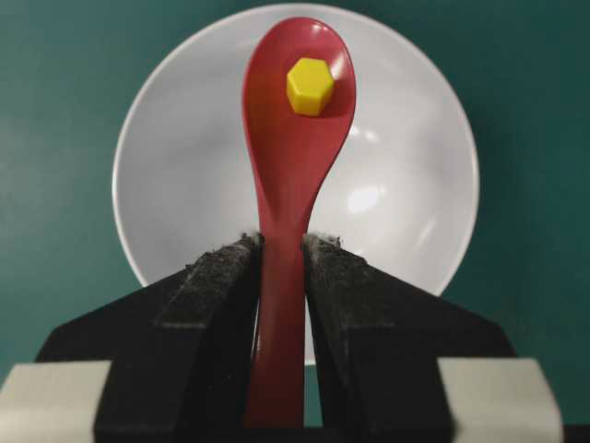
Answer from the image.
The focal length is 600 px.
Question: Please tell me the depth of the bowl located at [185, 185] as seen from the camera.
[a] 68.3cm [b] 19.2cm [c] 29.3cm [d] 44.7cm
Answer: c

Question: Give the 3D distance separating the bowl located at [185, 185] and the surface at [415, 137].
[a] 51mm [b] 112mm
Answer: b

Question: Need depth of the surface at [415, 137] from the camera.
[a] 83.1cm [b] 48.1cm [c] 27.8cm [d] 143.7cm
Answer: c

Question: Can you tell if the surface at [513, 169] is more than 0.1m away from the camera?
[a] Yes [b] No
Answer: a

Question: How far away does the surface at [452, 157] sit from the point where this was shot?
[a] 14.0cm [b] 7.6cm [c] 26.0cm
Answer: c

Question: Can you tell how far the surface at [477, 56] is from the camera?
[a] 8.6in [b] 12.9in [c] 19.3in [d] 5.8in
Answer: b

